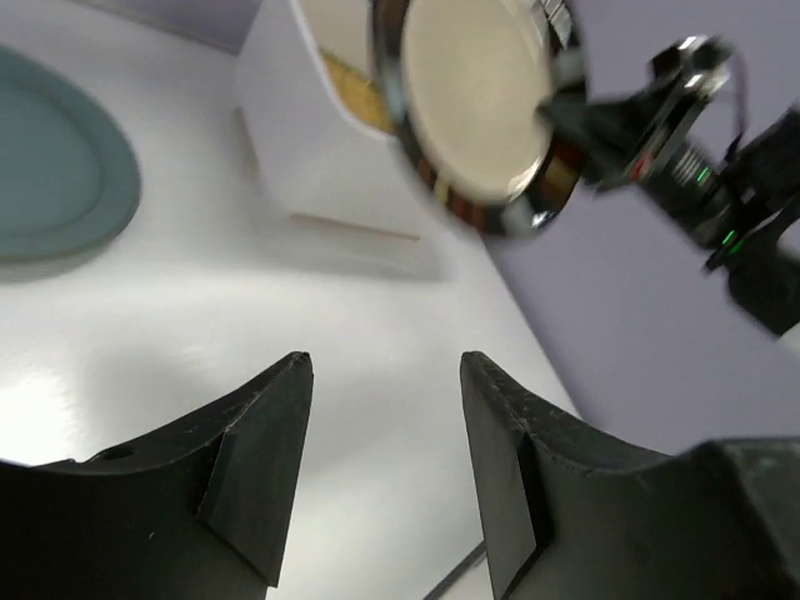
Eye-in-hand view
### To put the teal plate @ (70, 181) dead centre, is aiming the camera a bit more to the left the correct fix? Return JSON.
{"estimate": "yes"}

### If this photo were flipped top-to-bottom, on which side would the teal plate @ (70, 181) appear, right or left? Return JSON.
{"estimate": "left"}

